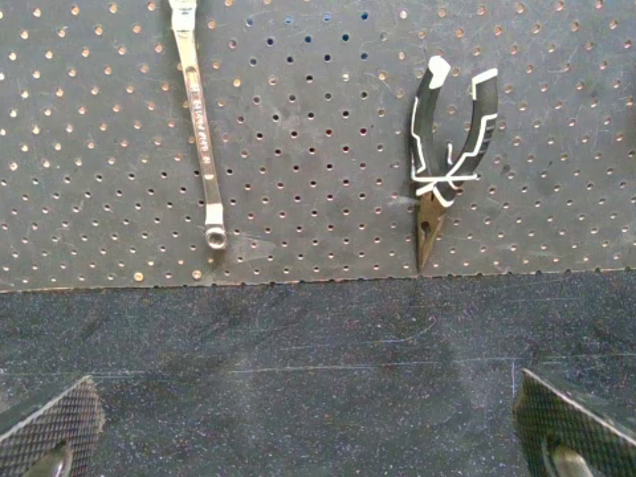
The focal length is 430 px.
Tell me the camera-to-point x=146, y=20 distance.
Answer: ~28.1 cm
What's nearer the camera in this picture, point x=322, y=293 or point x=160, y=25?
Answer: point x=160, y=25
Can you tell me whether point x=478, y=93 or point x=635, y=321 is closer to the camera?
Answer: point x=478, y=93
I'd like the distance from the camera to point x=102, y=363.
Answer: ~30.1 cm
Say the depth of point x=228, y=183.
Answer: ~33.6 cm
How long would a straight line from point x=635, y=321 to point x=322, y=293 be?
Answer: ~23.5 cm
